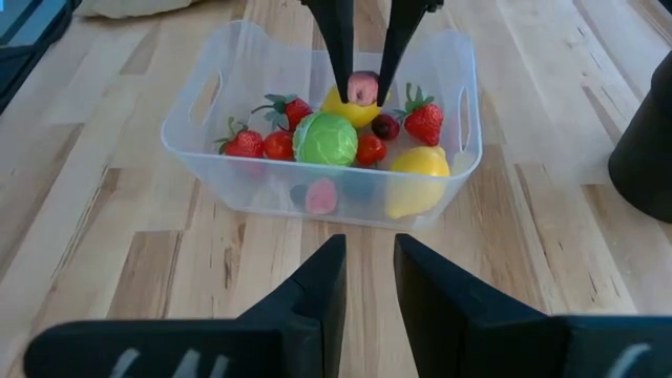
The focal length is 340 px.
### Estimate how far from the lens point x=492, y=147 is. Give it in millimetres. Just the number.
298

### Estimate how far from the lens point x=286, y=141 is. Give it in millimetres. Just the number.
279

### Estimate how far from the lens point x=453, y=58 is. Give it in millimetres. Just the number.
277

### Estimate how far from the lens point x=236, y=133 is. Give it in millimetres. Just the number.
292

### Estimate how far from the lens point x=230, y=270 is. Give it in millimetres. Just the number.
247

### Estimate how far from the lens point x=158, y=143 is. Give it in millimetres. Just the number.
316

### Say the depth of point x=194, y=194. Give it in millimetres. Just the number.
283

